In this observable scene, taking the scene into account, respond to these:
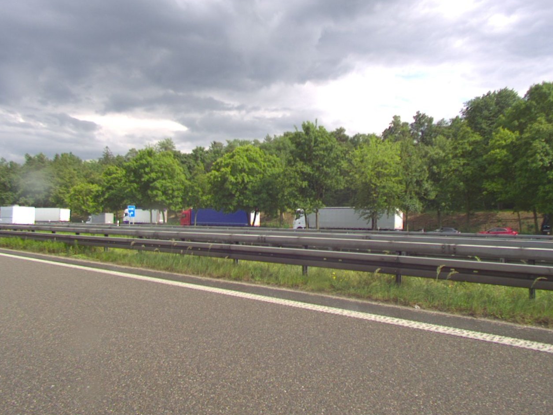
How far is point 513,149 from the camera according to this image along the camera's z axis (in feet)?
109

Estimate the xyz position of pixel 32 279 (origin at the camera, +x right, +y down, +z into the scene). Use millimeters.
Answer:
(-5336, 1535, 9592)

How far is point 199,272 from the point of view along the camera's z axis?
9928 mm

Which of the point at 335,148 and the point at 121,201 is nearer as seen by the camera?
the point at 335,148

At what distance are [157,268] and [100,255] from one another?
3355 millimetres

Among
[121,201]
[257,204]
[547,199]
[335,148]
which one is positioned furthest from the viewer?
[121,201]

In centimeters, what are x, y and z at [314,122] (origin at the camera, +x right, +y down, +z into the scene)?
(412, -892, 4735)

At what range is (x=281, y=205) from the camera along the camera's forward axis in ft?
169

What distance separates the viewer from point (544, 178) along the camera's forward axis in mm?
29836

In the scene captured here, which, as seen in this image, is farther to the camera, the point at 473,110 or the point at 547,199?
the point at 473,110

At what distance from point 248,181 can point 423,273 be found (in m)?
43.1

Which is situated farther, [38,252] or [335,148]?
[335,148]

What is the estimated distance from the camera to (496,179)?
33.0 m

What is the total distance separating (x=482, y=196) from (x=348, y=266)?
36041mm

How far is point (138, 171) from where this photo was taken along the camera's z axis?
59932 millimetres

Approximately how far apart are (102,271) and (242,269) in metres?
3.91

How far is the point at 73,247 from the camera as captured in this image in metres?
14.9

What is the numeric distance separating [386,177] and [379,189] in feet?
19.7

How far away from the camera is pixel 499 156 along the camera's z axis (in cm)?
3235

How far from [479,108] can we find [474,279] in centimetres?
7284

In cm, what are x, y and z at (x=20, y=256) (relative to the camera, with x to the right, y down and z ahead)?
(-870, 161, 1492)

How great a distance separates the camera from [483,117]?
7000 centimetres

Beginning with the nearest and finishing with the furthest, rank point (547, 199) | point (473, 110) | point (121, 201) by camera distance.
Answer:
point (547, 199) < point (121, 201) < point (473, 110)
